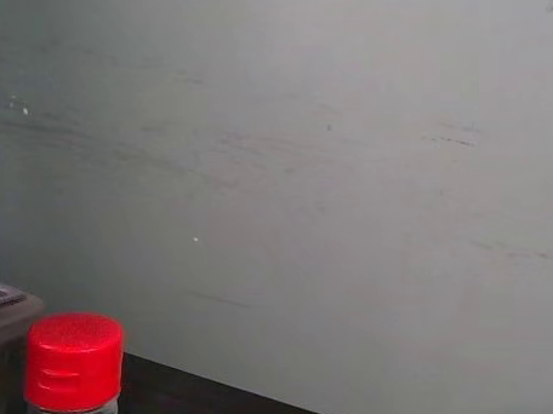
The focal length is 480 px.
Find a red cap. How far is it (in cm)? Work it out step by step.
Pixel: (74, 348)
Opposite edges: (71, 410), (76, 313)
Span in pixels = √((76 - 71)² + (410 - 313)²) = 97 px
True span ≈ 3.2 cm
Depth = focal length · true span / span in pixels = 480 · 3.2 / 97 = 15.8 cm
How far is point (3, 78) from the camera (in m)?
0.762
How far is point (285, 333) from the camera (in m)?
0.769
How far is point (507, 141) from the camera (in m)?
0.624
